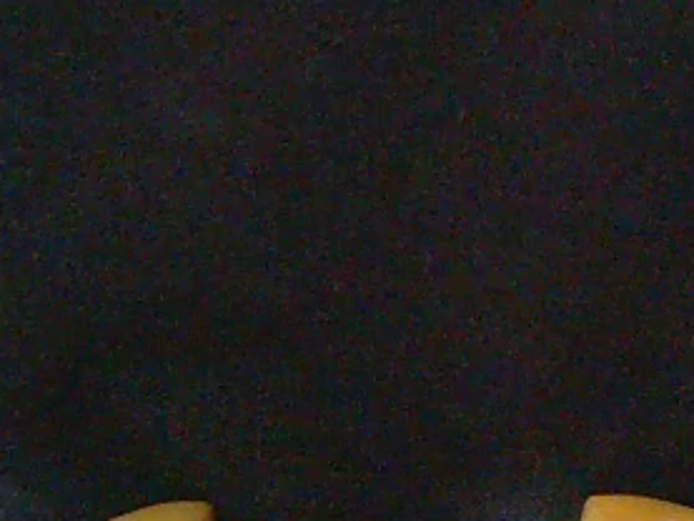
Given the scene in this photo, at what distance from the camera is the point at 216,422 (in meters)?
0.093

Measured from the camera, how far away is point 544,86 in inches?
3.22

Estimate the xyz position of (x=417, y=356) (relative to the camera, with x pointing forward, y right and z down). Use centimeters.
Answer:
(9.0, 0.6, 0.9)

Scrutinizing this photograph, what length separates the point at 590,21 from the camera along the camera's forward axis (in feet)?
0.262

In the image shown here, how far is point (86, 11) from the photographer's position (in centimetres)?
8.3

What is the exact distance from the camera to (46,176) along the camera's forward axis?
0.288 feet

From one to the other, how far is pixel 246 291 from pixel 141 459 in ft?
0.065

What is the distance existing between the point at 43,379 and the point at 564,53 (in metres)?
0.056

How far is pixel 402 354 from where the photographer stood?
0.090 metres

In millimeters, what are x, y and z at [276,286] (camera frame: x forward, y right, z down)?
(89, -6, 2)

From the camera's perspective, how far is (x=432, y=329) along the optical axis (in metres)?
0.089

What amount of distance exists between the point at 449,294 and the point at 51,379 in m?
0.038

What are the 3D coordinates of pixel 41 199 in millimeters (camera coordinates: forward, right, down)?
(88, -27, -6)

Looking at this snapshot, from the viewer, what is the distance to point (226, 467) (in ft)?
0.310

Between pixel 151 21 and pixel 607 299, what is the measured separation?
0.047 metres

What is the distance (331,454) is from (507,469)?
0.054 ft

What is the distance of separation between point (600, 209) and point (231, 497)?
4.4 centimetres

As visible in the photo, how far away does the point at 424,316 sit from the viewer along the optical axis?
3.50 inches
